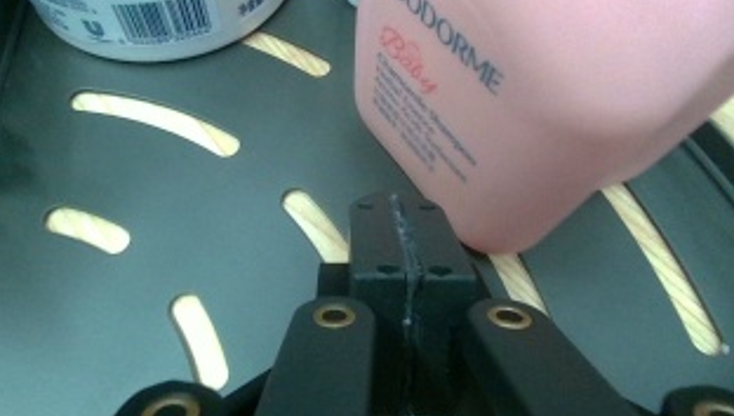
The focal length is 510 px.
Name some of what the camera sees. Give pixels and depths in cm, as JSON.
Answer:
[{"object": "bottle", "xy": [570, 62], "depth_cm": 7.6}, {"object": "dark slotted tray", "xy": [78, 285], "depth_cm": 12.8}]

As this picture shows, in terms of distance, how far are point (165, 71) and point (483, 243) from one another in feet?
0.373

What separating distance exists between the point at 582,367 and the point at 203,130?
12.4cm

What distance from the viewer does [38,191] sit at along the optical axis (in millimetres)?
139

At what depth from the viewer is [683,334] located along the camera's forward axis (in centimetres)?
13.1

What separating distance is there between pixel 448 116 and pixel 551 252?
0.221 feet

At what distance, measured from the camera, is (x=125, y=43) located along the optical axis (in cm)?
15.0

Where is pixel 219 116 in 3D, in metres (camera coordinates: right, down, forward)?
(-0.045, -0.028, 0.154)

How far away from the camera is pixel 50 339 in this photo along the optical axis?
0.121 meters

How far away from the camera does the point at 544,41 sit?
0.078 metres

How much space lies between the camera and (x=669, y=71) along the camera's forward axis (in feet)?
0.230

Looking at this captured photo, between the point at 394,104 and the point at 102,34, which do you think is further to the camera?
the point at 102,34

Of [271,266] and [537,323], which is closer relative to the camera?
[537,323]

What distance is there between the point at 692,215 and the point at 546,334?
4.03 inches

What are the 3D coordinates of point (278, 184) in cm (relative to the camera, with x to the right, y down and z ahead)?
(-2.5, -0.7, 14.4)

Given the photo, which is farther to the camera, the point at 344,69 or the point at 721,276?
the point at 344,69

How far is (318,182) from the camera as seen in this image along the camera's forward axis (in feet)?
0.477

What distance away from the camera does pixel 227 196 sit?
142 millimetres
